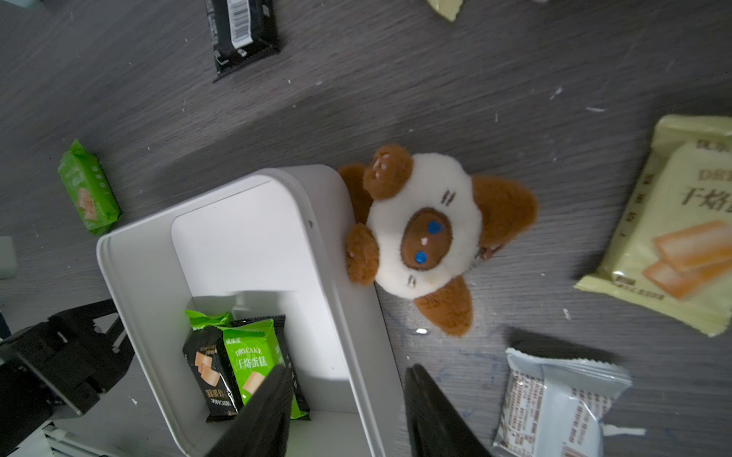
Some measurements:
Prompt: Tell me the sideways distance I'd have to cover to line up with the brown-and-white plush toy at column 428, row 233. Reply in plain English.
Response: 3 centimetres to the right, more or less.

Prompt: What depth does the camera see the brown-and-white plush toy at column 428, row 233 at? Reply in plain English.
Response: About 12 centimetres.

Prompt: Is the brown-and-white plush toy at column 428, row 233 higher or lower than the gripper's aim point in the wrist camera, and by what distance? Reply in plain English.
Response: I'd say 3 centimetres up.

